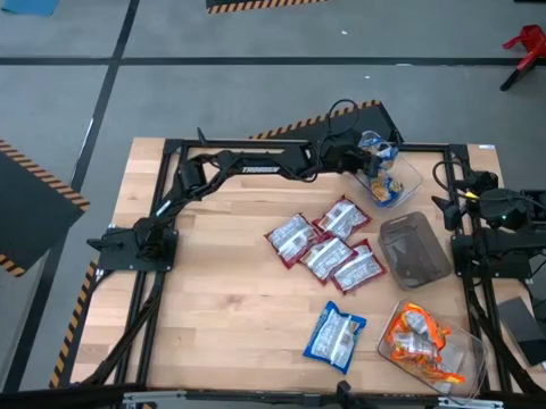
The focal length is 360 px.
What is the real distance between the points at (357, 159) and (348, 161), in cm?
2.9
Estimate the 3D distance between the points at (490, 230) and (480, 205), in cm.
16.6
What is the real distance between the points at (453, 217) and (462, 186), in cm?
14.4
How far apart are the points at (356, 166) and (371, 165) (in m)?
0.064
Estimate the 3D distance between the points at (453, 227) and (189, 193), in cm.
58.2
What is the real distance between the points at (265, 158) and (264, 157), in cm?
0.4
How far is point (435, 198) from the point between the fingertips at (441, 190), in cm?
4.3
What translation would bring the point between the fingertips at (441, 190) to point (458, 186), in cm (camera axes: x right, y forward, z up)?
4.2, -0.1, 0.9
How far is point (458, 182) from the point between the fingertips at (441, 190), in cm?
4.4
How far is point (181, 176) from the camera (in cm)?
77.4
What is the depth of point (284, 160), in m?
0.843
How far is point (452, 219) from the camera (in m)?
0.796
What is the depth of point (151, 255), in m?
0.961
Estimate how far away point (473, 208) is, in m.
0.813
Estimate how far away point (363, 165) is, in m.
0.910
